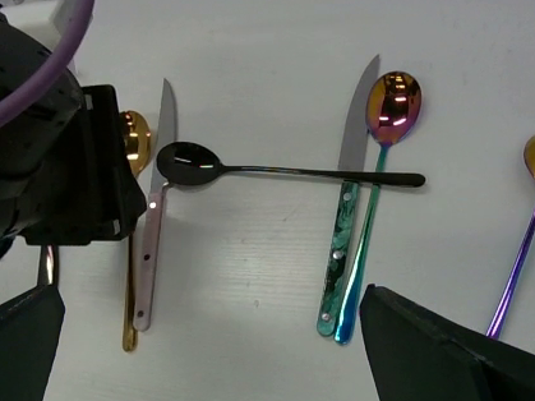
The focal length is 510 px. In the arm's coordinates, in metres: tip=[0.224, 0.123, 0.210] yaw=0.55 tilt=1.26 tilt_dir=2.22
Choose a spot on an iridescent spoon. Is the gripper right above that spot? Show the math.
Iridescent spoon: pixel (393, 101)
Spot straight below the gripper: (306, 373)
Offset right in the picture ≈ 0.080 m
Offset up in the picture ≈ 0.188 m
Picture right, in the arm's axes = (cos(yaw), sin(yaw)) = (cos(0.55), sin(0.55)) = (0.853, 0.523)
Picture up, in the arm's axes = (-sin(yaw), cos(yaw)) = (-0.523, 0.853)
Move = offset right · picture right + offset up · picture up = 0.080 · (0.853, 0.523) + 0.188 · (-0.523, 0.853) = (-0.030, 0.202) m
New position = tip + move = (0.224, 0.123) + (-0.030, 0.202) = (0.194, 0.325) m
Distance to move = √((-0.030)² + 0.202²) = 0.204 m
Lined up (within 0.02 m)? 0.204 ≥ 0.02, so no
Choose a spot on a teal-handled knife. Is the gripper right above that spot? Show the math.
Teal-handled knife: pixel (346, 222)
Spot straight below the gripper: (306, 373)
Offset right in the picture ≈ 0.037 m
Offset up in the picture ≈ 0.103 m
Picture right, in the arm's axes = (cos(yaw), sin(yaw)) = (cos(0.55), sin(0.55)) = (0.853, 0.523)
Picture up, in the arm's axes = (-sin(yaw), cos(yaw)) = (-0.523, 0.853)
Move = offset right · picture right + offset up · picture up = 0.037 · (0.853, 0.523) + 0.103 · (-0.523, 0.853) = (-0.022, 0.107) m
New position = tip + move = (0.224, 0.123) + (-0.022, 0.107) = (0.202, 0.230) m
Distance to move = √((-0.022)² + 0.107²) = 0.109 m
Lined up (within 0.02 m)? 0.109 ≥ 0.02, so no
